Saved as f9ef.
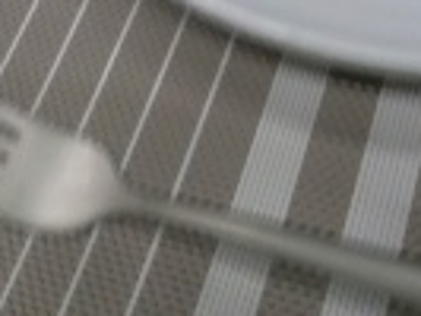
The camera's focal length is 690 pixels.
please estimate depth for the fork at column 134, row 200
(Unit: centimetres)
13.9 centimeters
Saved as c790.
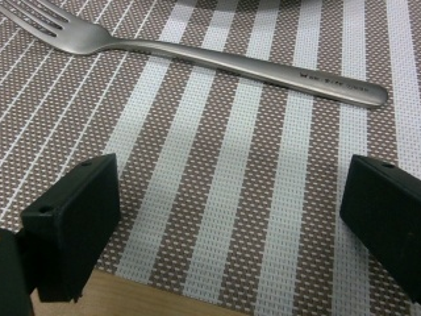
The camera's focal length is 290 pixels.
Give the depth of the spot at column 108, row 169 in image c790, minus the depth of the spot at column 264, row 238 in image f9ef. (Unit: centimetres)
-5.1 centimeters
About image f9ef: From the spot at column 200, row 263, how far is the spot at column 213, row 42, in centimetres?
5.4 centimeters
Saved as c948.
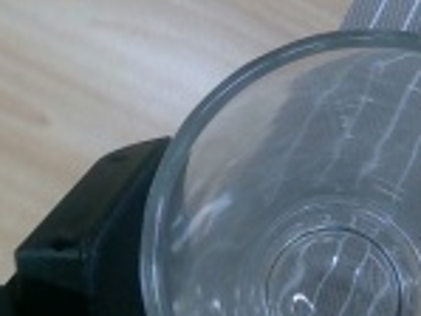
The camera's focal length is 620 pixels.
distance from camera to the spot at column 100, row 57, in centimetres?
26.3 centimeters
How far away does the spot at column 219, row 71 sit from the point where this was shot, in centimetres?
25.4 centimeters
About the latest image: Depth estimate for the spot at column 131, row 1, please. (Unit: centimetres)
27.0 centimeters
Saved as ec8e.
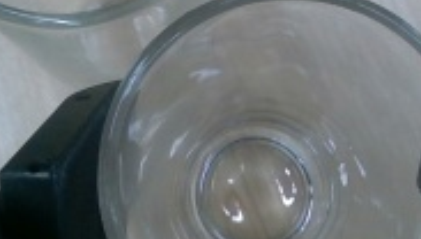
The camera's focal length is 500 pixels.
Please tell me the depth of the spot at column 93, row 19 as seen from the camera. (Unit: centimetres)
9.3 centimeters
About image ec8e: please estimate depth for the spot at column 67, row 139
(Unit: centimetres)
8.0 centimeters
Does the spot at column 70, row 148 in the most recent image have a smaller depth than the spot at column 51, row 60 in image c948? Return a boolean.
True
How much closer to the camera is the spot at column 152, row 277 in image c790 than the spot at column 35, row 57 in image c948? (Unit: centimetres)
17.4 centimeters
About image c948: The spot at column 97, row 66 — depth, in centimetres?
26.2 centimeters
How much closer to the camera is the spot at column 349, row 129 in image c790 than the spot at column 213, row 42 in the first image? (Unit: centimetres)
4.0 centimeters
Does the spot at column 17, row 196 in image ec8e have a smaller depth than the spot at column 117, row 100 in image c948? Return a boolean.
True
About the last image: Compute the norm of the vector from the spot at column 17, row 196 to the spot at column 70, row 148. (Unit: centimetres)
1.0 centimeters
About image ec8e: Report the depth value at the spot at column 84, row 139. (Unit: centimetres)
8.1 centimeters
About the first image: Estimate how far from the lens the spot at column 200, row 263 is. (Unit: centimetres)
13.4 centimeters
